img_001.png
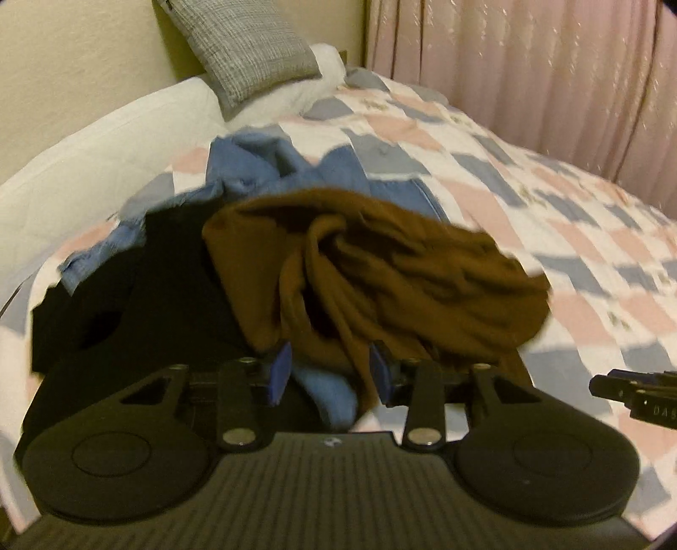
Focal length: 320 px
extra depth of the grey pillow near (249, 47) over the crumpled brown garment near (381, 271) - 0.331 m
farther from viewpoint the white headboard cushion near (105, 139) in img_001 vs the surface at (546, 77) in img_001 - the surface at (546, 77) in img_001
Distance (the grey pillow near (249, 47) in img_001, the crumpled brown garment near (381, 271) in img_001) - 0.676 m
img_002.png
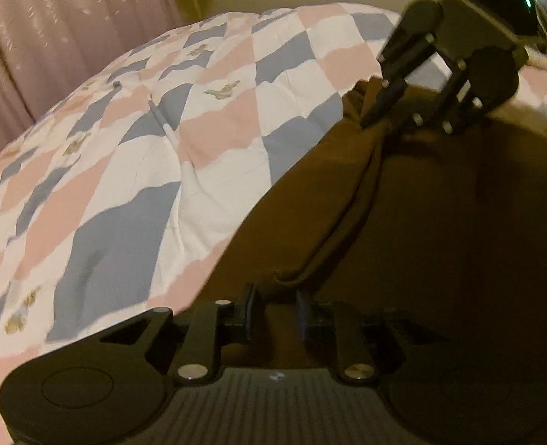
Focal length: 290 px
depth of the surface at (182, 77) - 0.521 m
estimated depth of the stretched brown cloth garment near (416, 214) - 0.188 m
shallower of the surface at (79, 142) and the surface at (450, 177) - the surface at (450, 177)
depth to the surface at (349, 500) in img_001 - 0.044 m
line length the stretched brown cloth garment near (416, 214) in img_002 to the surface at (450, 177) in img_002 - 0.052 m
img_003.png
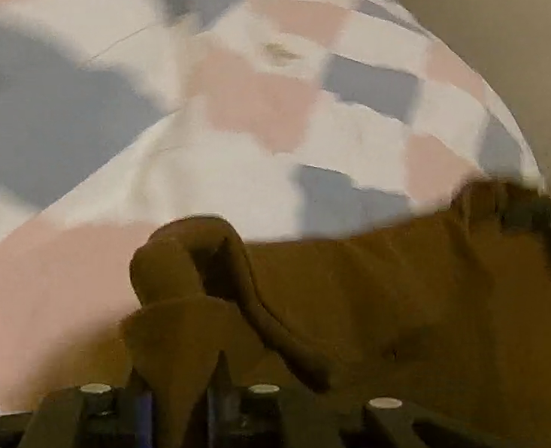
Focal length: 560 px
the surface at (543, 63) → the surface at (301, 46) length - 1.505 m
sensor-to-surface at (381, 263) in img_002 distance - 0.173 m
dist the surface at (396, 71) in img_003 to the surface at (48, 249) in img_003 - 0.559 m
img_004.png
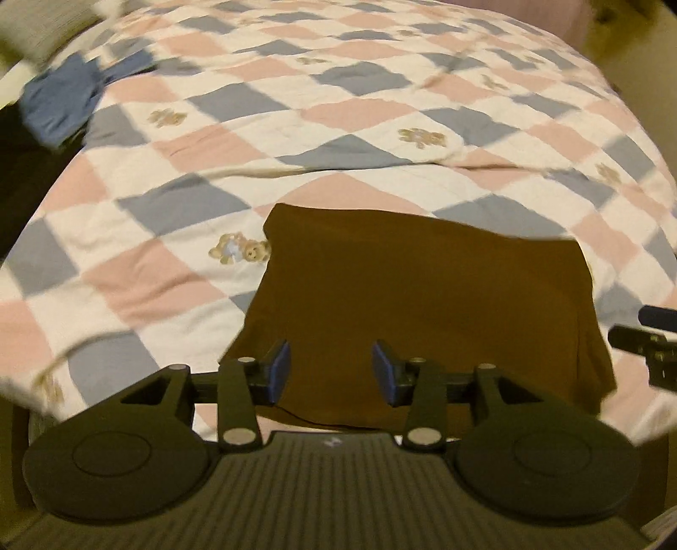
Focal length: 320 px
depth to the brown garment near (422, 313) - 0.320 m
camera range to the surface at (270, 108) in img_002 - 0.362 m
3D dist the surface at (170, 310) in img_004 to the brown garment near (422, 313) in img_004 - 0.293 m
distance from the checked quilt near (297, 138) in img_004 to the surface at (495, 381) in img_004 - 0.503 m
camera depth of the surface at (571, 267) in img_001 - 0.507 m
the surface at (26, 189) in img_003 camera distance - 0.236 m
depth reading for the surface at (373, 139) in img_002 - 0.220 m
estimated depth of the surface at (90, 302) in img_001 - 0.228 m
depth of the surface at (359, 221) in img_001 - 0.264 m
